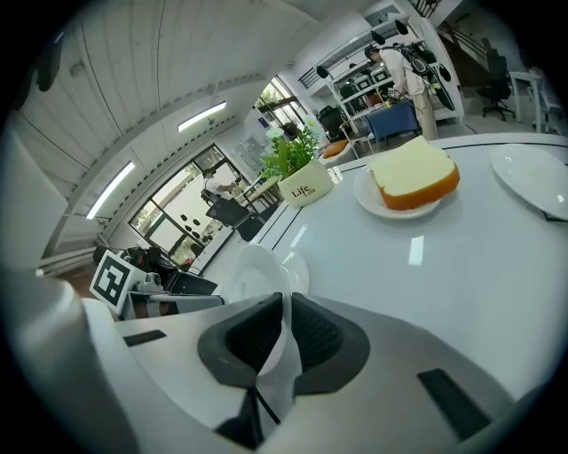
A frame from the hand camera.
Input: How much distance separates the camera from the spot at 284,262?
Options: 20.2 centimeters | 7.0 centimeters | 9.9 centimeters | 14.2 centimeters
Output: 20.2 centimeters
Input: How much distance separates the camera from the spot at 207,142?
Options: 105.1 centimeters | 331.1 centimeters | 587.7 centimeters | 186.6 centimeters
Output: 331.1 centimeters
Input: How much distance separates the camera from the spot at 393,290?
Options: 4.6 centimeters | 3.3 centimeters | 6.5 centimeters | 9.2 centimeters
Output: 9.2 centimeters
